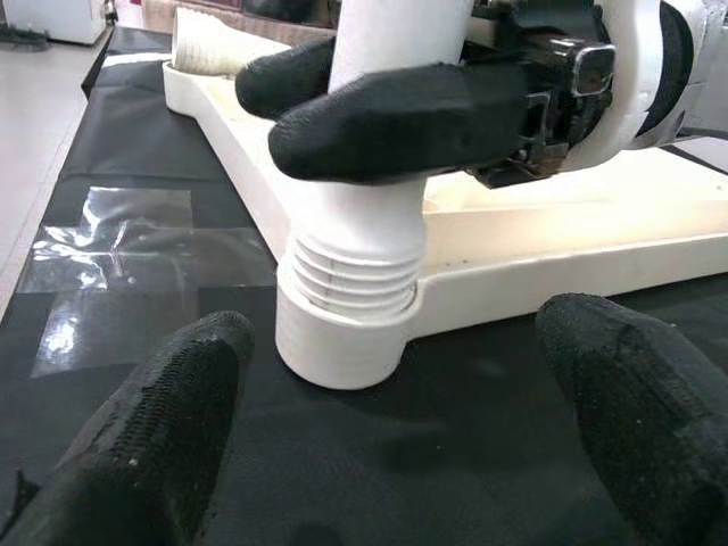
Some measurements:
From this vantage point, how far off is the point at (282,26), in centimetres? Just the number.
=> 109.0
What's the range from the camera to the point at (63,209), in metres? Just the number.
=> 0.269
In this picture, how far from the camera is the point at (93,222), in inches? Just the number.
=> 10.5
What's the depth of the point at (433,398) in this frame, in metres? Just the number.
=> 0.205
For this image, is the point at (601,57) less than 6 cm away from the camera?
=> No
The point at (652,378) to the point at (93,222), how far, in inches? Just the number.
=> 11.2
